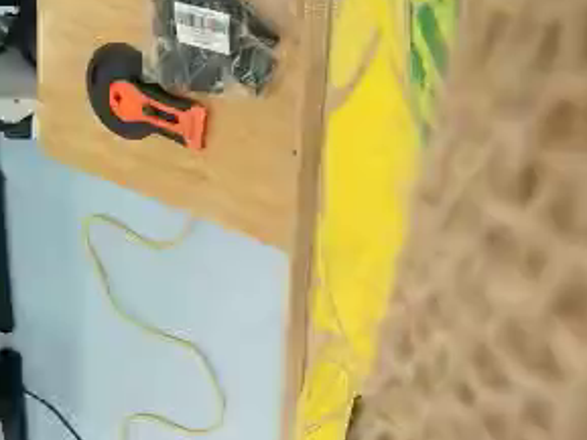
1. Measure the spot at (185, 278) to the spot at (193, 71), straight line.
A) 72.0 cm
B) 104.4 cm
B
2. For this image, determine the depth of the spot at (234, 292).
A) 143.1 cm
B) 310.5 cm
A
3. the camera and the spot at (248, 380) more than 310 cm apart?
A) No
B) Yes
A
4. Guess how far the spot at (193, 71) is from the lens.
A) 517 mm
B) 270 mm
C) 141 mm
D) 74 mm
A
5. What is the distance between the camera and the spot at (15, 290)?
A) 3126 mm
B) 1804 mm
B
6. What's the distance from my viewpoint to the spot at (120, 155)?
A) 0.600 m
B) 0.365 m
A
